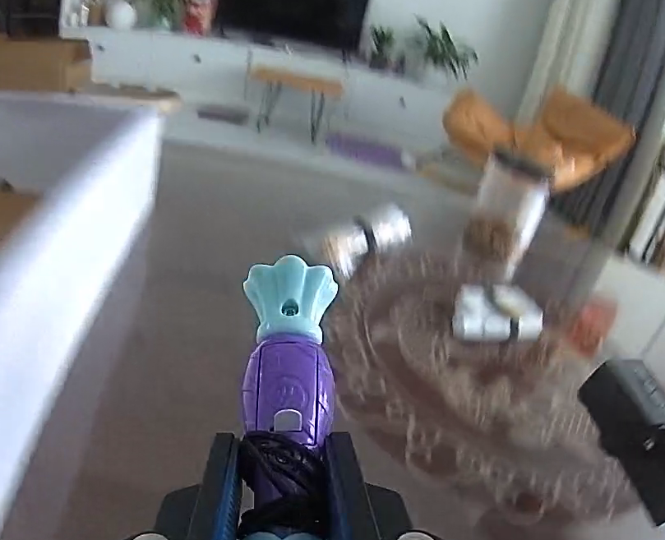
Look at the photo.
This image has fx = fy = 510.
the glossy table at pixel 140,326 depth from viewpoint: 1.1 feet
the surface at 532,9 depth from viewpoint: 9.0 feet
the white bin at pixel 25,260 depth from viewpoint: 0.7 feet
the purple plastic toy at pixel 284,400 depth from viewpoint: 0.4 feet
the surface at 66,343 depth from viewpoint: 0.9 feet
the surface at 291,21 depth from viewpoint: 9.1 feet
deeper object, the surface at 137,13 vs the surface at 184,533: the surface at 137,13
